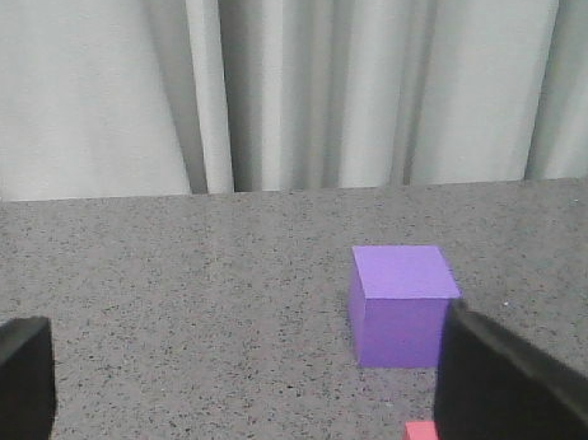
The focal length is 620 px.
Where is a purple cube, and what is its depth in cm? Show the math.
Location: (401, 285)
Opposite edges: (404, 246), (404, 366)
Apparent span = 366 - 246 = 120 px
True span ≈ 8.3 cm
Depth = focal length · true span / apparent span = 620 · 8.3 / 120 = 42.9 cm
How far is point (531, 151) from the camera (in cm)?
66.5
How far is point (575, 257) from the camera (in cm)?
53.3
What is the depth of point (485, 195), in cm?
62.8
